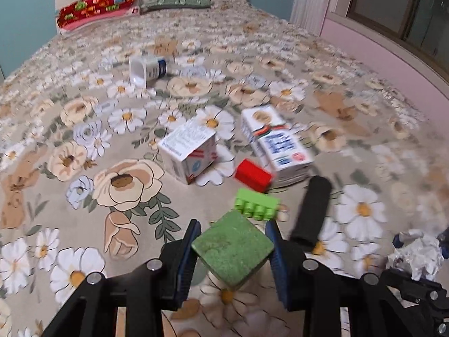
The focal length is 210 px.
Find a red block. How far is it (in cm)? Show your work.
Location: (248, 173)
Edges: (237, 166), (268, 185)
Apparent size = sqrt((268 - 237)^2 + (185 - 166)^2) = 36 px
Real size: about 4.1 cm
Depth = focal length * real size / apparent size = 210 * 4.1 / 36 = 23.9 cm
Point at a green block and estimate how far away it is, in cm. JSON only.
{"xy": [233, 248], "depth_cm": 9.1}
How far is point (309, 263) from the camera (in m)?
0.079
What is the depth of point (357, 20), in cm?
123.1
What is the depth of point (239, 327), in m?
0.144
